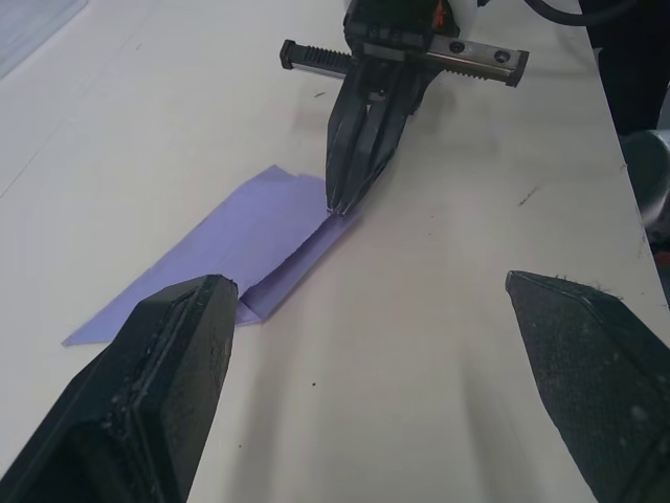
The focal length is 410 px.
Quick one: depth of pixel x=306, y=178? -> The distance from the camera to pixel x=306, y=178 is 0.222 metres.
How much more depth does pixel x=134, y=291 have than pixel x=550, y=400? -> Seen from the camera, pixel x=134, y=291 lies further off than pixel x=550, y=400 by about 0.121 metres.
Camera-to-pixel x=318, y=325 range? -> Measured from the camera, pixel x=318, y=325 is 0.181 metres away.
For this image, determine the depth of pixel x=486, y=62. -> The camera is separated from pixel x=486, y=62 by 0.173 metres.
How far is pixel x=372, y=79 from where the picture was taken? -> Looking through the camera, pixel x=372, y=79 is about 0.190 metres away.
